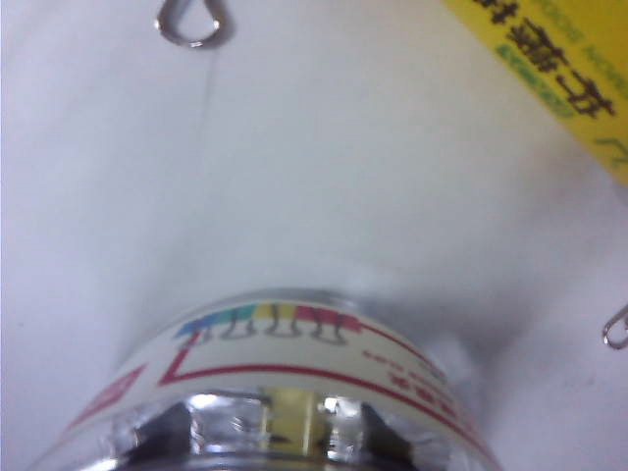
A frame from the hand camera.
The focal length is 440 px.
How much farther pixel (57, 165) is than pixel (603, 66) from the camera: 42 mm.
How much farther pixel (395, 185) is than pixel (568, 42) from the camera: 41 mm.
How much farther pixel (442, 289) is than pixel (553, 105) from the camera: 28 mm.
